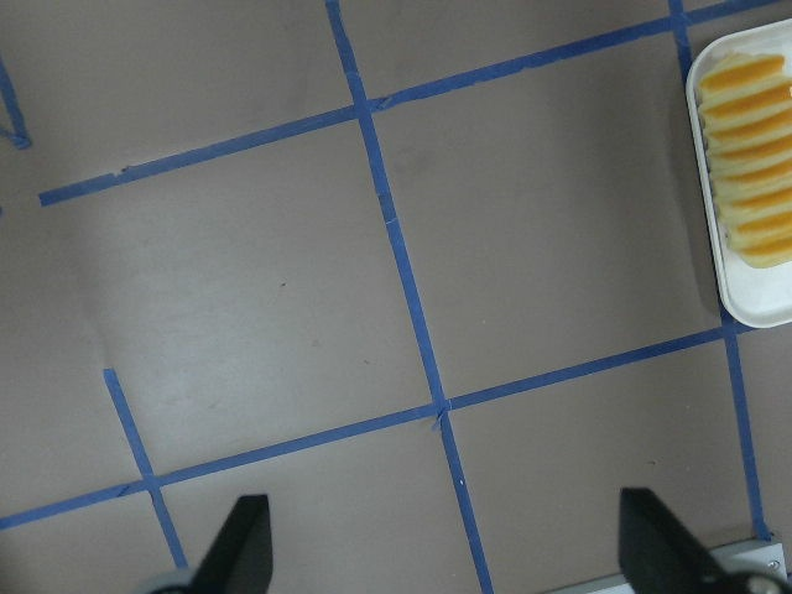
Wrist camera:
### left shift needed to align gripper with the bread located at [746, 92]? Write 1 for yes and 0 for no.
0

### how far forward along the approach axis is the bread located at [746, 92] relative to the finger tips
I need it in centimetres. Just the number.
25

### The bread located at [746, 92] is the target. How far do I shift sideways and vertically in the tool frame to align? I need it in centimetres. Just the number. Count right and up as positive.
(22, 17)

